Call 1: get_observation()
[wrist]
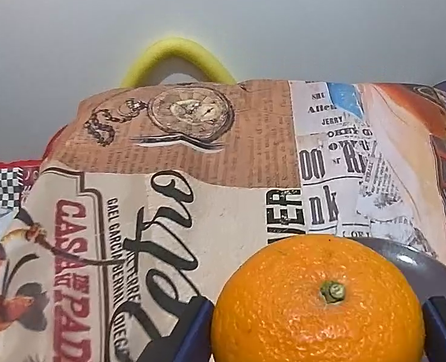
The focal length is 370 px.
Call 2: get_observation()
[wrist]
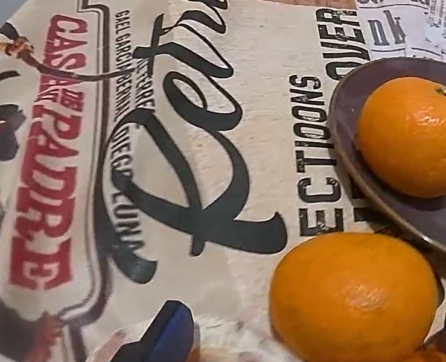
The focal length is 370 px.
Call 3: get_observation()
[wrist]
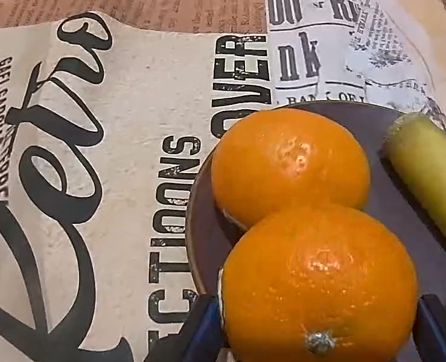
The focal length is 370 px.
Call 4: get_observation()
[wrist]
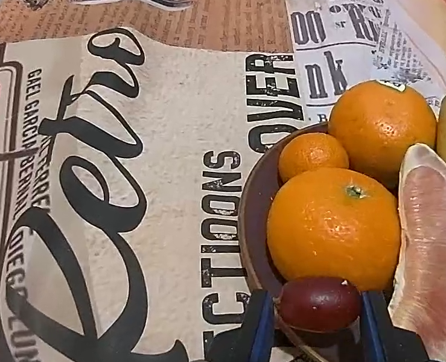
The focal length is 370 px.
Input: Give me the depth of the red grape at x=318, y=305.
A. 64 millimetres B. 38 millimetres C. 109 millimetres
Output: C.
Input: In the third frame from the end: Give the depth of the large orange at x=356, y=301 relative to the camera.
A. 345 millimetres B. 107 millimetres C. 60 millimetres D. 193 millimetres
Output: B.
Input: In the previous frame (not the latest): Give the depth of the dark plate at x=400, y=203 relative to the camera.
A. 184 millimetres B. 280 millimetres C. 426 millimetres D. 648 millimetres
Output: A.
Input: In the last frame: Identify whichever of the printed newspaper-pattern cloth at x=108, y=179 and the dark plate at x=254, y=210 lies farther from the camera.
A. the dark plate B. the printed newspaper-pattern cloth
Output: B.
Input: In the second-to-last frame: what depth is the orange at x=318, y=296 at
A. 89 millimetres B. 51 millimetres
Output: A.
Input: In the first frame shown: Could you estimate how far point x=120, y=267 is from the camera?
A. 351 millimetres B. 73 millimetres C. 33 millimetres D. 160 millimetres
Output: A.
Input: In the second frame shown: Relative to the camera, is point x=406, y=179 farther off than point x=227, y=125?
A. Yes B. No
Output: B.
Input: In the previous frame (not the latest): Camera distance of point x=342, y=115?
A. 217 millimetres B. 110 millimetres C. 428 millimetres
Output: A.
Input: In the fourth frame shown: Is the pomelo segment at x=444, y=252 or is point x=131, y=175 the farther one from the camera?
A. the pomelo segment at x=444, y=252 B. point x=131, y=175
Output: B.
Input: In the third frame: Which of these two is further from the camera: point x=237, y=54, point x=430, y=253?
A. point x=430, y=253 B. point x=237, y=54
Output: B.
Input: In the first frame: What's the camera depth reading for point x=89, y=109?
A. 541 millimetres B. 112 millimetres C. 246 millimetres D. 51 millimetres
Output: A.
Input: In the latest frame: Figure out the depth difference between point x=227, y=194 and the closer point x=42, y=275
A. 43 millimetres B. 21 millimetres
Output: A.
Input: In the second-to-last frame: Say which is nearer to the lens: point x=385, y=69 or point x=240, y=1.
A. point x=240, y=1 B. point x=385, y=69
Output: B.
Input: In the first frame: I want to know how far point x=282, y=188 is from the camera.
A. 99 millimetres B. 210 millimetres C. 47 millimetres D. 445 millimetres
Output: D.
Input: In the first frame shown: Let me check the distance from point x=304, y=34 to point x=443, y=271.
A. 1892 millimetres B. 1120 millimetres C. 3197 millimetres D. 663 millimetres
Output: B.
